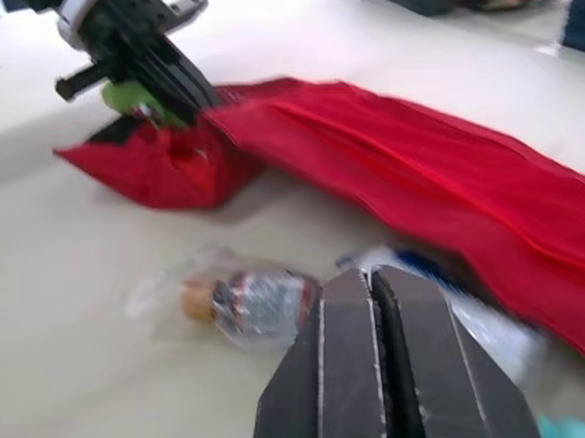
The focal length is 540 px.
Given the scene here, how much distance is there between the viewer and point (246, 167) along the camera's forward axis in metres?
0.341

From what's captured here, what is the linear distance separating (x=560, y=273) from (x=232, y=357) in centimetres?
15.5

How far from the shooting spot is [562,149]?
0.363 m

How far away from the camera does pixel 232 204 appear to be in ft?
1.090

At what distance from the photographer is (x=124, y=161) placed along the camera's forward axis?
13.77 inches

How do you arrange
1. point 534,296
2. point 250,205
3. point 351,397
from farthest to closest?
point 250,205, point 534,296, point 351,397

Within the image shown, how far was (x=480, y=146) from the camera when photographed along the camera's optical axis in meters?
0.332

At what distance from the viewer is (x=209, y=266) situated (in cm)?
28.6

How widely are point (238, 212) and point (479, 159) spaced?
0.149 m

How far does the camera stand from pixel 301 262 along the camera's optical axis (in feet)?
0.929

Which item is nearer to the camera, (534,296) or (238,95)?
(534,296)

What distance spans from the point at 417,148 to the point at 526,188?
0.070 meters

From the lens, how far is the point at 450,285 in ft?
0.797

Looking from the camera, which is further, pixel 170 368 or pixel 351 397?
pixel 170 368

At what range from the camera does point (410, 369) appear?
0.207ft

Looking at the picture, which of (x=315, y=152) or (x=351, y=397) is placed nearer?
(x=351, y=397)

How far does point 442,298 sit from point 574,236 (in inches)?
8.79

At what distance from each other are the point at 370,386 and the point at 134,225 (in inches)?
11.04

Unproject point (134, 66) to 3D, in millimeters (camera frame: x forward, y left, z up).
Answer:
(359, 102, 98)

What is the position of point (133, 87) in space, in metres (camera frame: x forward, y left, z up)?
(0.379, 0.108, 0.090)

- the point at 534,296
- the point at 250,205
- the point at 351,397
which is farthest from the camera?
the point at 250,205

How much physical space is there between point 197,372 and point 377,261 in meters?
0.097

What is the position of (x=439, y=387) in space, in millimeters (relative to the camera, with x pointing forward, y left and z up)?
(61, -17, -20)
